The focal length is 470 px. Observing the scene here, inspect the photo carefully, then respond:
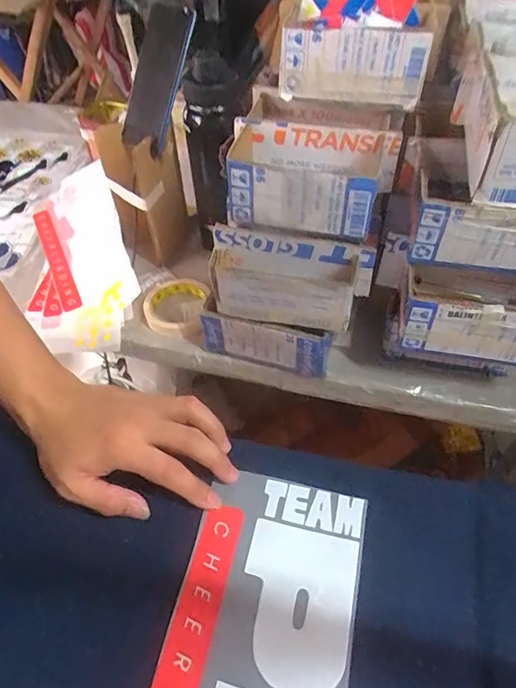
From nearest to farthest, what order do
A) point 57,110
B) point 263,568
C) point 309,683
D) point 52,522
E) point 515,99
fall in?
point 309,683, point 263,568, point 52,522, point 515,99, point 57,110

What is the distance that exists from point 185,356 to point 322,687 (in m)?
0.421

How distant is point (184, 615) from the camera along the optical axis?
0.316 m

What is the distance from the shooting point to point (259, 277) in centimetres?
49.0

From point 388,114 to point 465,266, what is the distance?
195 mm

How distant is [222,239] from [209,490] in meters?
0.297

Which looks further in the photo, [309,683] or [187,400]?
[187,400]

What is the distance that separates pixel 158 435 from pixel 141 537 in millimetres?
81

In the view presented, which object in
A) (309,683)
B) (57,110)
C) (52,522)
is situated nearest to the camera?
(309,683)

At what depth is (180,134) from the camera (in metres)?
0.638

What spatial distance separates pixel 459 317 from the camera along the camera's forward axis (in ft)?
1.533

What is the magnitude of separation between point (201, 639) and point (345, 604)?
0.317 feet

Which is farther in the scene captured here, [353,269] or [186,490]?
[353,269]

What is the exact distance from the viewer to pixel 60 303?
691 millimetres

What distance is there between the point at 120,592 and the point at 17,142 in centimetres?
97.9

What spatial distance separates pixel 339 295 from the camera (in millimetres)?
488

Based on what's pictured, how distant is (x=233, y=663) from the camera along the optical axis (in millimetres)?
299

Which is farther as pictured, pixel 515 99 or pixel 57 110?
pixel 57 110

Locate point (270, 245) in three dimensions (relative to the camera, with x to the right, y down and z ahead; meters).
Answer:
(0.014, -0.110, 0.533)

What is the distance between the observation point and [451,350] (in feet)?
1.653

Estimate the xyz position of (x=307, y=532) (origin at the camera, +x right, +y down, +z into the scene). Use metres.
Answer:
(0.037, 0.138, 0.349)

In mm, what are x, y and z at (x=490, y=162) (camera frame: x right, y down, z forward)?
(193, -151, 394)

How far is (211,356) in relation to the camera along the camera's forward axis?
0.626 meters
